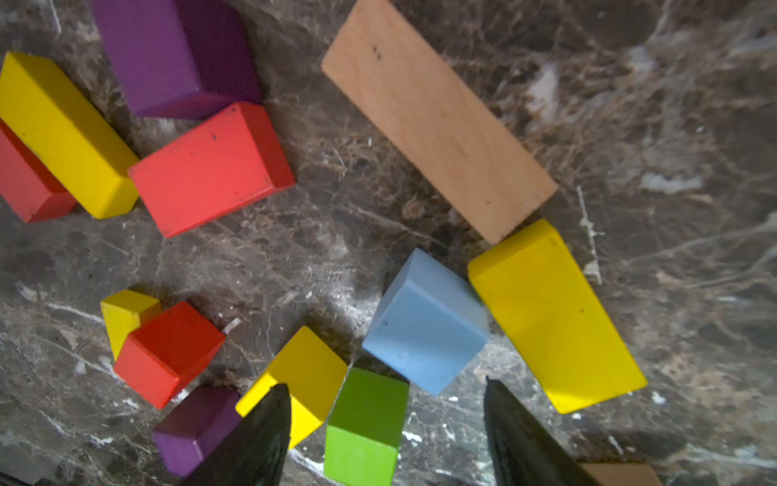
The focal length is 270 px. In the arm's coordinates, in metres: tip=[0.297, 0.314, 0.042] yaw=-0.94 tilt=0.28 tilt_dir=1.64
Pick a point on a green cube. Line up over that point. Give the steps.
Green cube: pixel (365, 420)
Where the gripper would land: (404, 339)
Offset right in the image ≈ -0.011 m
Offset up in the image ≈ -0.022 m
Image right, in the arm's axes = (cos(yaw), sin(yaw)) = (cos(-0.94), sin(-0.94)) = (0.590, -0.808)
Image up, in the arm's axes = (-sin(yaw), cos(yaw)) = (0.808, 0.590)
Move = offset right · image right + offset up · image up = -0.011 · (0.590, -0.808) + (-0.022) · (0.808, 0.590) = (-0.024, -0.004) m
Goal = tip + move = (0.297, 0.314) + (-0.024, -0.004) = (0.273, 0.310) m
Distance to move = √((-0.024)² + (-0.004)²) = 0.024 m
Lined up before the move (within 0.02 m)? 0.024 ≥ 0.02, so no
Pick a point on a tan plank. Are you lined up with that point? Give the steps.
Tan plank: pixel (438, 118)
Where the gripper would land: (404, 339)
Offset right in the image ≈ 0.011 m
Offset up in the image ≈ 0.085 m
Image right, in the arm's axes = (cos(yaw), sin(yaw)) = (cos(-0.94), sin(-0.94)) = (0.590, -0.808)
Image up, in the arm's axes = (-sin(yaw), cos(yaw)) = (0.808, 0.590)
Move = offset right · image right + offset up · image up = 0.011 · (0.590, -0.808) + 0.085 · (0.808, 0.590) = (0.075, 0.041) m
Goal = tip + move = (0.297, 0.314) + (0.075, 0.041) = (0.372, 0.355) m
Distance to move = √(0.075² + 0.041²) = 0.085 m
Lined up (within 0.02 m)? 0.085 ≥ 0.02, so no
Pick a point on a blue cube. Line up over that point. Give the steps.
Blue cube: pixel (425, 324)
Where the gripper would land: (404, 339)
Offset right in the image ≈ 0.011 m
Offset up in the image ≈ 0.029 m
Image right, in the arm's axes = (cos(yaw), sin(yaw)) = (cos(-0.94), sin(-0.94)) = (0.590, -0.808)
Image up, in the arm's axes = (-sin(yaw), cos(yaw)) = (0.808, 0.590)
Move = offset right · image right + offset up · image up = 0.011 · (0.590, -0.808) + 0.029 · (0.808, 0.590) = (0.030, 0.008) m
Goal = tip + move = (0.297, 0.314) + (0.030, 0.008) = (0.327, 0.322) m
Distance to move = √(0.030² + 0.008²) = 0.031 m
Lined up before the move (within 0.02 m)? 0.031 ≥ 0.02, so no
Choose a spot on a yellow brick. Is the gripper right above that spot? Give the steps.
Yellow brick: pixel (554, 315)
Where the gripper would land: (404, 339)
Offset right in the image ≈ 0.052 m
Offset up in the image ≈ 0.029 m
Image right, in the arm's axes = (cos(yaw), sin(yaw)) = (cos(-0.94), sin(-0.94)) = (0.590, -0.808)
Image up, in the arm's axes = (-sin(yaw), cos(yaw)) = (0.808, 0.590)
Move = offset right · image right + offset up · image up = 0.052 · (0.590, -0.808) + 0.029 · (0.808, 0.590) = (0.054, -0.025) m
Goal = tip + move = (0.297, 0.314) + (0.054, -0.025) = (0.351, 0.289) m
Distance to move = √(0.054² + (-0.025)²) = 0.060 m
Lined up (within 0.02 m)? 0.060 ≥ 0.02, so no
